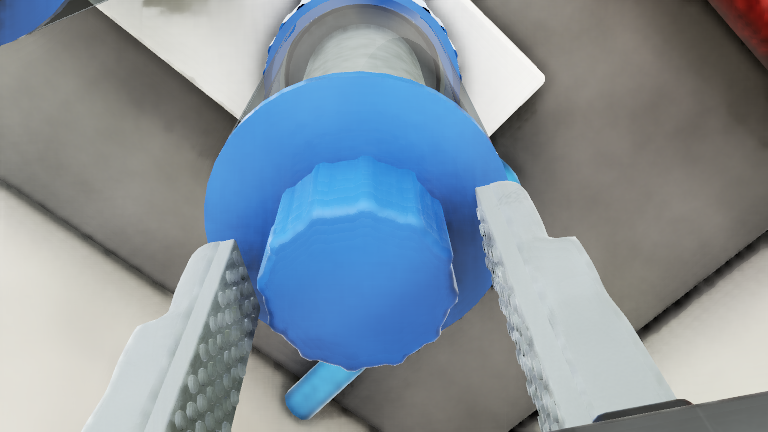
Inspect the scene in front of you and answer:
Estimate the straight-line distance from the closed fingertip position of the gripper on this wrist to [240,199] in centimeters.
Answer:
3.2

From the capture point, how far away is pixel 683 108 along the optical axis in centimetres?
35.0

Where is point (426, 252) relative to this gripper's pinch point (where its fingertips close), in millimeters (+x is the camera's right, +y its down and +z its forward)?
(13, -1, -21)

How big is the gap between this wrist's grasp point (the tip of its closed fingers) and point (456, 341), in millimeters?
276

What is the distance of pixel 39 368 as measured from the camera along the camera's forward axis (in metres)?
0.296

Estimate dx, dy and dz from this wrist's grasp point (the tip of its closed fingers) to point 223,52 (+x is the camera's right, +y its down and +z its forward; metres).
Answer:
(-0.066, -0.080, 0.139)

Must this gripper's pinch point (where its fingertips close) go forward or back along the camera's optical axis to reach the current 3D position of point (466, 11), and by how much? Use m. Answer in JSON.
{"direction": "forward", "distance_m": 0.134}

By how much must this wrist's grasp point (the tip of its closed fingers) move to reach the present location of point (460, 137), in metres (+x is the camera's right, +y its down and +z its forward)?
(0.022, -0.026, -0.001)

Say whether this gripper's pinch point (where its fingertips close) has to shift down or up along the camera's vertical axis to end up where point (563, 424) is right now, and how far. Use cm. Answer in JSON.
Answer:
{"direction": "down", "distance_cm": 1.8}

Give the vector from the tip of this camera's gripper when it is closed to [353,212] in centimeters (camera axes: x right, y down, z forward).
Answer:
(-0.1, -0.9, -2.5)

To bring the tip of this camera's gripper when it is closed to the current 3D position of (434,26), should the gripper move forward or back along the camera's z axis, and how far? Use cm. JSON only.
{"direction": "forward", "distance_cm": 11.4}

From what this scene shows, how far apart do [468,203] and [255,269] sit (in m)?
0.055

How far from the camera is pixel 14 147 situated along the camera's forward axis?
1.151 ft

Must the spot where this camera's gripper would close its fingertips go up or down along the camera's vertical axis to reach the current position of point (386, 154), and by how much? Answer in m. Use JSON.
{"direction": "up", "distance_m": 0.022}

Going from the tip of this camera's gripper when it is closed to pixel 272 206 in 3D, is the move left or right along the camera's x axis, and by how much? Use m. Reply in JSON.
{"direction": "left", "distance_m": 0.021}

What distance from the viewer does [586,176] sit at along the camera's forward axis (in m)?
0.366

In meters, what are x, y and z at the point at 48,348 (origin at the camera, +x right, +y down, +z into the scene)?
(-0.157, 0.062, 0.307)

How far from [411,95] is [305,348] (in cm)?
6.0

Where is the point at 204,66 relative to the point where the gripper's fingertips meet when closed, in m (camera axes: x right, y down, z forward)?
(-0.075, -0.075, 0.142)

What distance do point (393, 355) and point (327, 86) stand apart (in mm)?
61
